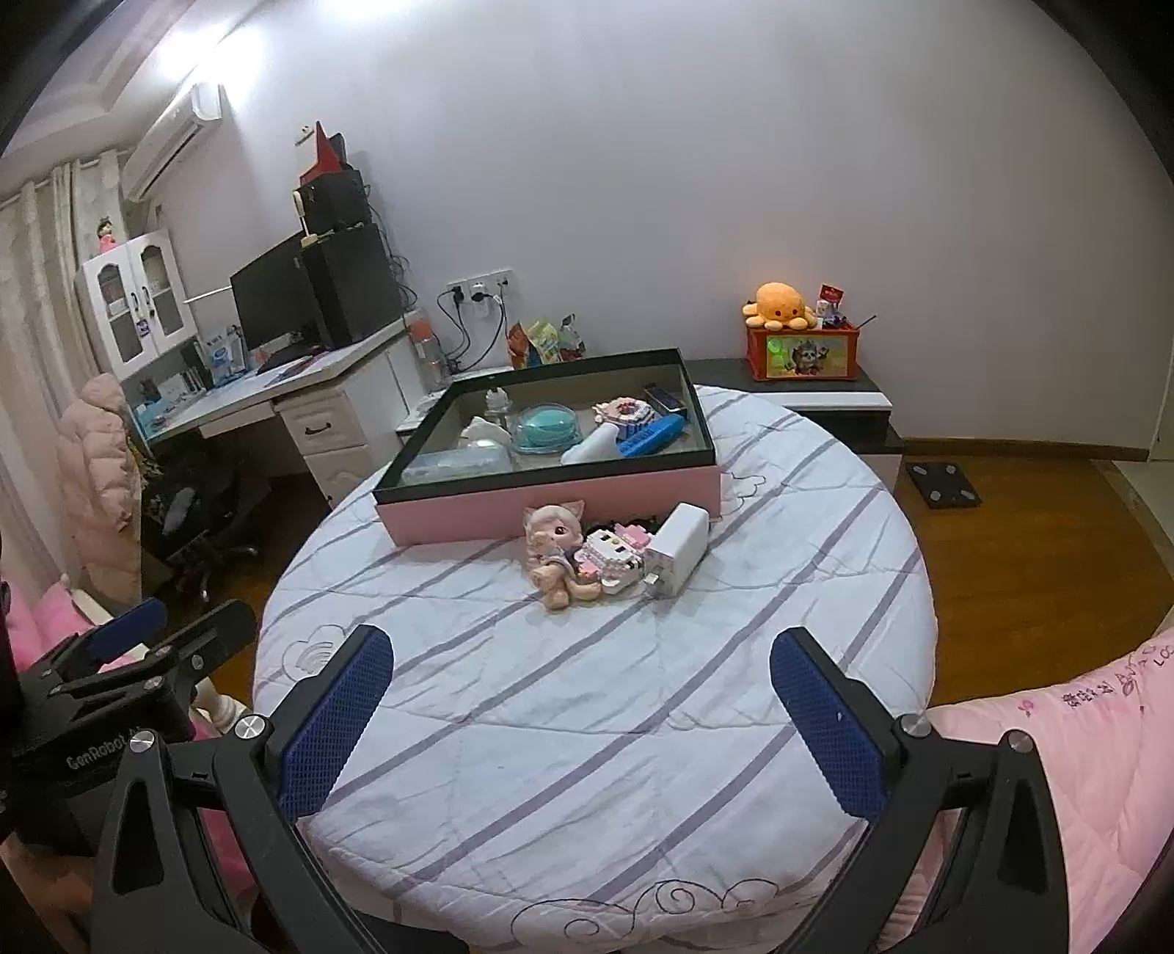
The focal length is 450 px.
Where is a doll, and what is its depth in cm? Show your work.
Location: (552, 528)
Endpoints: (548, 505), (569, 602)
Apparent size = sqrt((569 - 548)^2 + (602 - 505)^2) = 99 px
Real size: about 7.0 cm
Distance from the camera = focal length * real size / apparent size = 450 * 7.0 / 99 = 31.8 cm
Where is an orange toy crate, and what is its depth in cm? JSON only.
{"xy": [825, 352], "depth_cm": 110.7}
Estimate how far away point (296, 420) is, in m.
1.18
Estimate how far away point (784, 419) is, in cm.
42.6
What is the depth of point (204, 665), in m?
0.11
